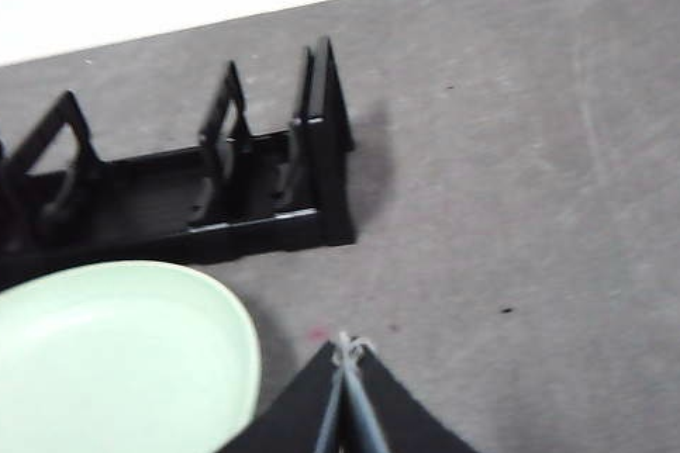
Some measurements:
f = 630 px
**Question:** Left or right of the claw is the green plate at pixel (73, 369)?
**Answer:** Left

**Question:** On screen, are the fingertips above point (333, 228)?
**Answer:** No

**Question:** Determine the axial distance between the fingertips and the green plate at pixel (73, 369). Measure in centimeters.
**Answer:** 15.6 centimeters

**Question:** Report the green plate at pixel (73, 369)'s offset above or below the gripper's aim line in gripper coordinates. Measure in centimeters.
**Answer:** 10.6 centimeters down

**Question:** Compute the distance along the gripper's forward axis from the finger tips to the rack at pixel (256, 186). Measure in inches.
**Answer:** 10.9 inches

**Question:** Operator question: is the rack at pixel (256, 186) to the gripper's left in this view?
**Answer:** Yes

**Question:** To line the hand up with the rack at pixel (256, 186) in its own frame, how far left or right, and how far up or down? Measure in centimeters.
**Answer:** 6.0 centimeters left; 4.7 centimeters down

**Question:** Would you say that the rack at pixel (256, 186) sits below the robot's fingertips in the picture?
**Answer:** No

